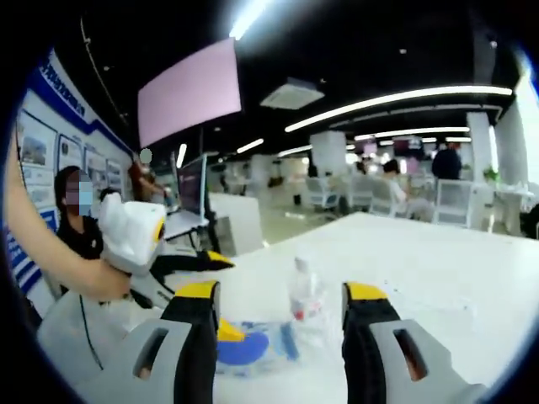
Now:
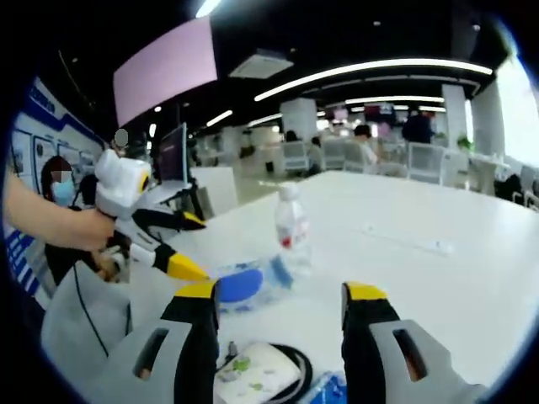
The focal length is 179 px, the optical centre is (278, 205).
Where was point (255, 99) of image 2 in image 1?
[286, 130]
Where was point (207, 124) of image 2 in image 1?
[237, 151]
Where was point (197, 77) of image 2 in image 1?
[220, 107]
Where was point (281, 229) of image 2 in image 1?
[295, 302]
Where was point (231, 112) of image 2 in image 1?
[262, 140]
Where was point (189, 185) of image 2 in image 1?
[206, 221]
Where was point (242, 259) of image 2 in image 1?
[253, 317]
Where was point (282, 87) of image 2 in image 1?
[312, 119]
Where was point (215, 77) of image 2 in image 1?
[239, 108]
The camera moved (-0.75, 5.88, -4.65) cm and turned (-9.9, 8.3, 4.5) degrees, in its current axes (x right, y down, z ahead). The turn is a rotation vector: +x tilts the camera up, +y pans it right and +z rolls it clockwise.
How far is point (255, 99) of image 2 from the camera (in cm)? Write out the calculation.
In image 1: (286, 130)
Lens distortion: too large to triangulate
Depth by eye ≈ 469.7 cm
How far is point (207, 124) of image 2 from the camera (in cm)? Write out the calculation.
In image 1: (237, 151)
Lens distortion: too large to triangulate
Depth by eye ≈ 465.5 cm
